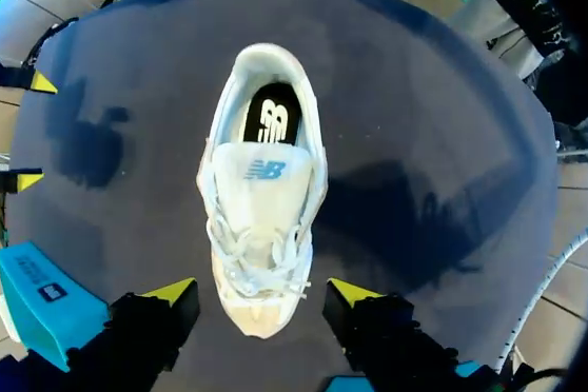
**Teleop here, how wide is the shoe seen at (x=262, y=170) so I can set the jaws? Answer in millimetres. Answer in JSON.**
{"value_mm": 95}

**I'm trying to tell which is farther from the camera, the shoe seen at (x=262, y=170) or the black insole seen at (x=268, y=106). Answer in JSON.**
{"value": "black insole"}

